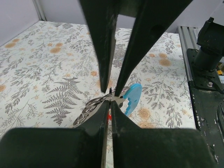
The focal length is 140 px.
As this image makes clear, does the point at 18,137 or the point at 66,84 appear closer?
the point at 18,137

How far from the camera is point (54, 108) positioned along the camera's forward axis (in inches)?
13.24

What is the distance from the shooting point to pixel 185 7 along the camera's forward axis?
0.062 metres

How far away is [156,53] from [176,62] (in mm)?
76

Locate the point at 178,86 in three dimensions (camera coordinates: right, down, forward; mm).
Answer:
(185, 2, 383)

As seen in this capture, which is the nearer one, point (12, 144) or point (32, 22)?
point (12, 144)

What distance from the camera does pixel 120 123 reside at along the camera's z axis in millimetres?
85

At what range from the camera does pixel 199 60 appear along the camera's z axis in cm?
40.4

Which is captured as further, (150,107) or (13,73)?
(13,73)

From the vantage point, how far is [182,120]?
1.019ft

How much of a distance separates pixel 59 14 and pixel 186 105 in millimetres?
759

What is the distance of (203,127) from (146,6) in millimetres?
322

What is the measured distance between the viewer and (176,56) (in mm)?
483

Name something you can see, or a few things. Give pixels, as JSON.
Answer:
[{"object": "keyring", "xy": [110, 94]}]

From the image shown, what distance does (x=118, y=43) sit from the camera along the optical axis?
549mm

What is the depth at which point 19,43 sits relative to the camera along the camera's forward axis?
55.9cm

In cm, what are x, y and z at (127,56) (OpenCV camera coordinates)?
(1.0, -2.1, 9.6)

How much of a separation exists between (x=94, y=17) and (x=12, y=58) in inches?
21.47
